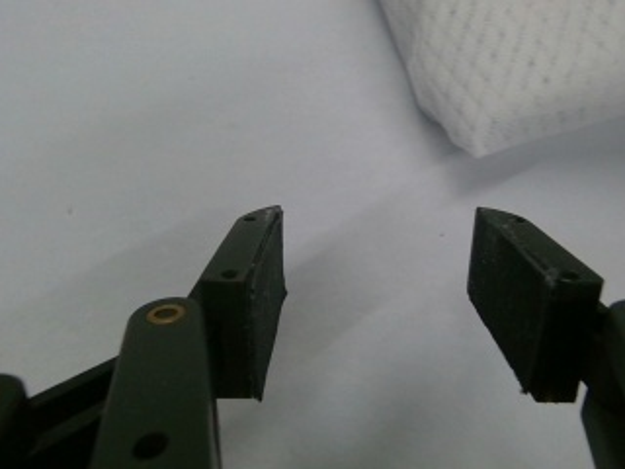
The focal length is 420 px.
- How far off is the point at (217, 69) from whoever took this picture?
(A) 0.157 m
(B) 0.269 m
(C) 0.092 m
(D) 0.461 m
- (A) 0.157 m
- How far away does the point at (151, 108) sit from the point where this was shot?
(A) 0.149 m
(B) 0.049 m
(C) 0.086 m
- (A) 0.149 m
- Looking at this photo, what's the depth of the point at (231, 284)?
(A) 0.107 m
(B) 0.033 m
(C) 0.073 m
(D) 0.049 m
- (C) 0.073 m
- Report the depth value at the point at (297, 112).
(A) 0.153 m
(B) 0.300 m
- (A) 0.153 m
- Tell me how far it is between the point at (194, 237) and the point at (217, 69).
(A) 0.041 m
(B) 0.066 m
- (B) 0.066 m
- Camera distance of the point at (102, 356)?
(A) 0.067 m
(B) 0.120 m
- (B) 0.120 m
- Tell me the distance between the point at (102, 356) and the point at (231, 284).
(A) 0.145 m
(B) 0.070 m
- (B) 0.070 m
